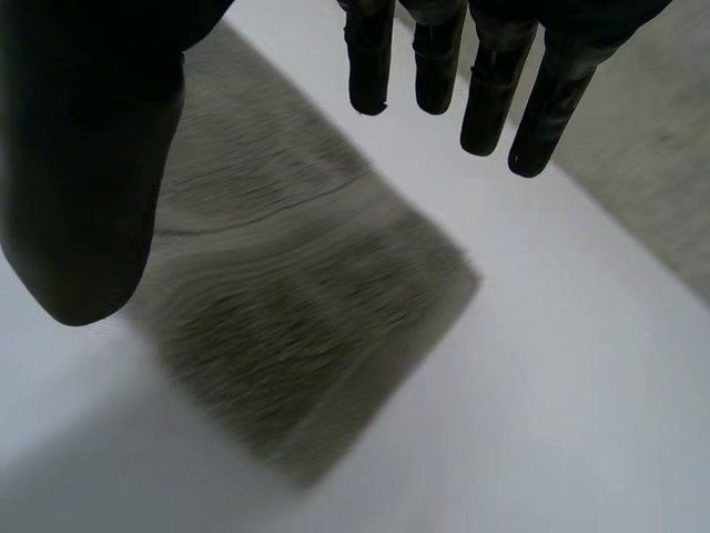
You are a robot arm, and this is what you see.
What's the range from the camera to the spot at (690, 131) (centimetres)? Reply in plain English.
The spot at (690, 131) appears at a camera distance of 51.0 centimeters.
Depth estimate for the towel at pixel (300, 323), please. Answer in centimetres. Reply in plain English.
The estimated depth of the towel at pixel (300, 323) from the camera is 33.9 centimeters.
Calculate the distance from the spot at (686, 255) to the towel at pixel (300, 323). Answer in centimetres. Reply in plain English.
The towel at pixel (300, 323) lies at a distance from the spot at (686, 255) of about 52.1 centimeters.
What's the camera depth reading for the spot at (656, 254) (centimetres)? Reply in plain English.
The depth of the spot at (656, 254) is 57.4 centimeters.
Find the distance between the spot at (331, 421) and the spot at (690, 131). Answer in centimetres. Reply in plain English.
The vector from the spot at (331, 421) to the spot at (690, 131) has a length of 53.2 centimeters.
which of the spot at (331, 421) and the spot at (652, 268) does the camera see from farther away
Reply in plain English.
In this photo, of the spot at (331, 421) and the spot at (652, 268), the more distant one is the spot at (652, 268).
